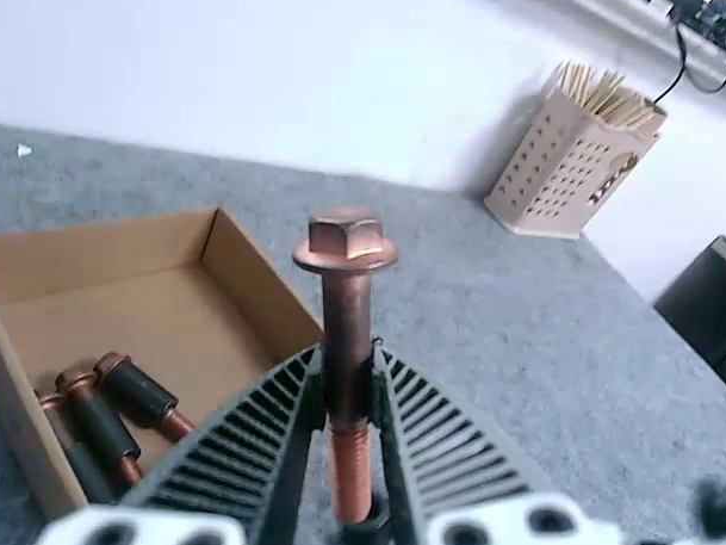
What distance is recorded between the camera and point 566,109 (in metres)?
0.591

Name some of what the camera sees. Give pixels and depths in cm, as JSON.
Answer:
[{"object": "copper bolt", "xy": [346, 296], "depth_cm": 11.2}]

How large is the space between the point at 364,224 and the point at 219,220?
273 mm

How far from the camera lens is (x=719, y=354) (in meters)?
1.036

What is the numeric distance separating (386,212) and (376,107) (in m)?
0.105

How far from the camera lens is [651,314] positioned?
644 millimetres

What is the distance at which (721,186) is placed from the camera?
0.855m

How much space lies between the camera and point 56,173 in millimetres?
406

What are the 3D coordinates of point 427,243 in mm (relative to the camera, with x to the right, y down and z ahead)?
(66, -29, 548)

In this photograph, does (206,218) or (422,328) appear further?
(422,328)

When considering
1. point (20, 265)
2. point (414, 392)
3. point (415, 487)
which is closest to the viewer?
point (415, 487)

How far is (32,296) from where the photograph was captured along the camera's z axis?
306mm

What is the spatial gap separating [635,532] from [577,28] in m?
0.475

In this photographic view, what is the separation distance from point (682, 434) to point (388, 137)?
0.394m

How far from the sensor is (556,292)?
22.96 inches

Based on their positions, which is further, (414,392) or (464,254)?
(464,254)

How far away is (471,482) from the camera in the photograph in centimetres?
8.4

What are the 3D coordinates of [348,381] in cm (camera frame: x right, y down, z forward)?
(-0.3, 2.4, 12.1)
